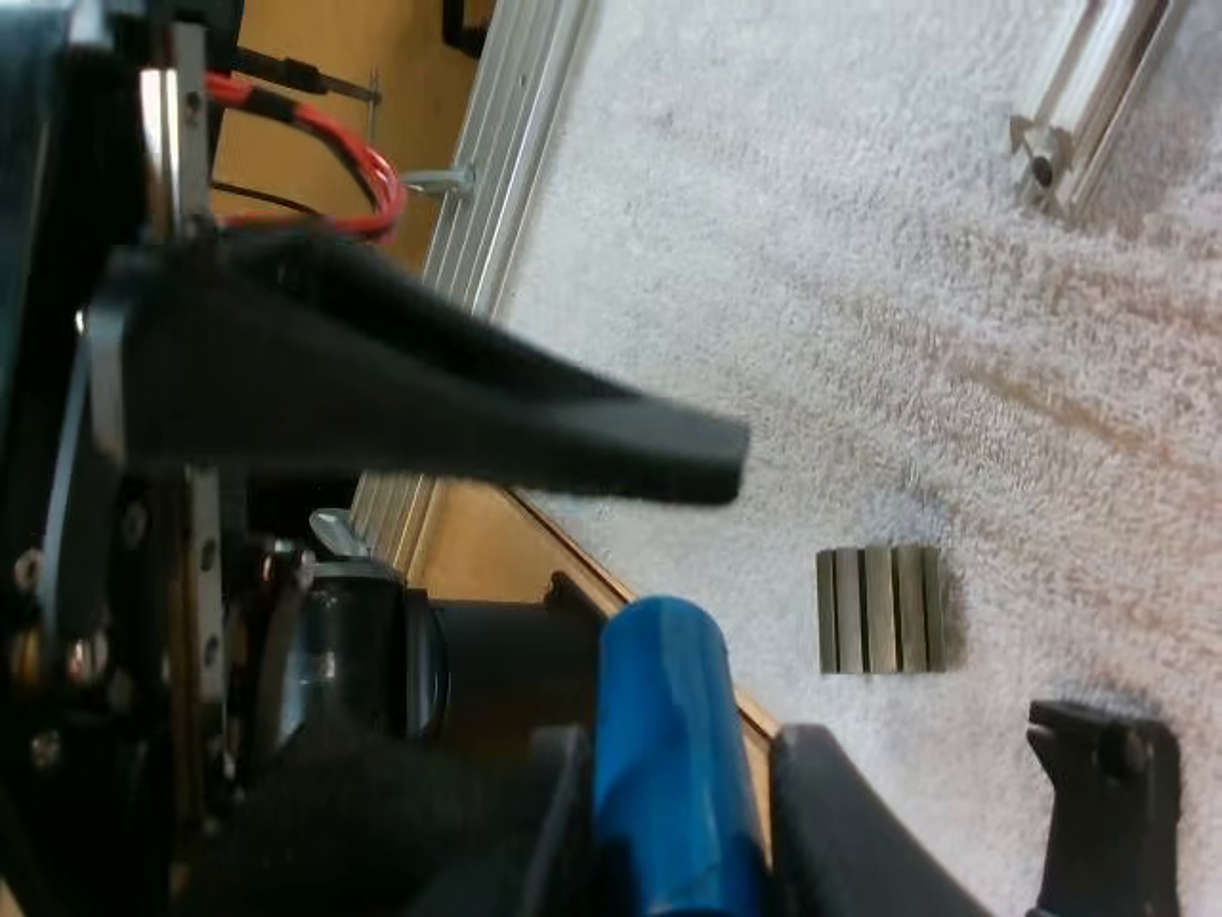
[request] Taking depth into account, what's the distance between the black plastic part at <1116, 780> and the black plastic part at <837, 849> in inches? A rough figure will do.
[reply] 11 inches
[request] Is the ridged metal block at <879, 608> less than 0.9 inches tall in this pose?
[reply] no
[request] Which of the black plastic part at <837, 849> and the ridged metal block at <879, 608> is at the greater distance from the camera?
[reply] the ridged metal block
